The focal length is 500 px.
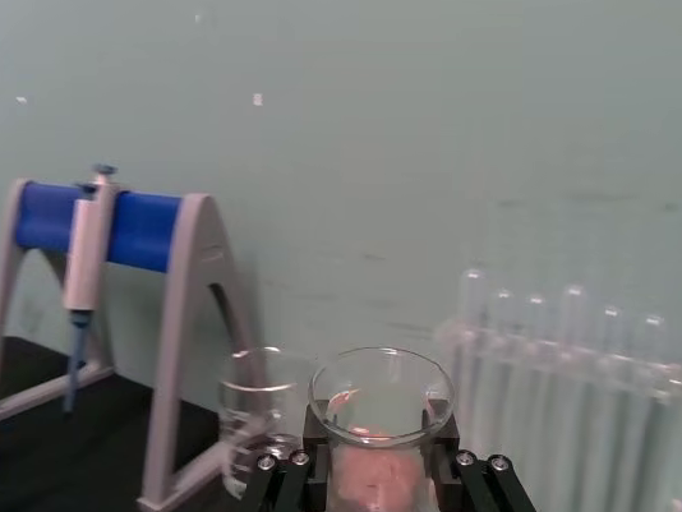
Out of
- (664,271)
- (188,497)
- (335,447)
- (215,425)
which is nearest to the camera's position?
(335,447)

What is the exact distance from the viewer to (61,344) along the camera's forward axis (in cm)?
76.8

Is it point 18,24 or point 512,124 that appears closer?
point 512,124

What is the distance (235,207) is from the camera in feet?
1.747

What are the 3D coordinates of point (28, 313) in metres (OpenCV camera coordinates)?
(-0.493, 0.091, 0.802)

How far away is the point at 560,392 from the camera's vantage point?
37.7 cm

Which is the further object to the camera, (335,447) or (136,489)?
(136,489)

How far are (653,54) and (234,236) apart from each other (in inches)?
15.81

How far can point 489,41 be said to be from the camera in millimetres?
369

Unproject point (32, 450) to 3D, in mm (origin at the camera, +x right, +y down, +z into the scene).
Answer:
(-318, 201, 522)

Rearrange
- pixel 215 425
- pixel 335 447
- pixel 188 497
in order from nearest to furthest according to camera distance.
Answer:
pixel 335 447 → pixel 188 497 → pixel 215 425

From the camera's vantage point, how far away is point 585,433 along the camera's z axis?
37.3 cm

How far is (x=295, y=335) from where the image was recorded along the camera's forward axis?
522mm

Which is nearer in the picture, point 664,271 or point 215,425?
point 664,271

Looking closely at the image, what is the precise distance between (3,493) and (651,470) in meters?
0.546

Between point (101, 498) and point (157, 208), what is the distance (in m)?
0.266

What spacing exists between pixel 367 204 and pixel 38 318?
616 millimetres

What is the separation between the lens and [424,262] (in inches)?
16.93

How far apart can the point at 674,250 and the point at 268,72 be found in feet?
1.216

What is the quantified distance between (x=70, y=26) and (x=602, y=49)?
60.1 cm

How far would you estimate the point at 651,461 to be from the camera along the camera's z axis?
354 mm

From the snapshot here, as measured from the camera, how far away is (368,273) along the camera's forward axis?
462 millimetres

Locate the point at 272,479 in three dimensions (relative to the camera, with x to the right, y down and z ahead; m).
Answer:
(-0.018, 0.060, 0.134)
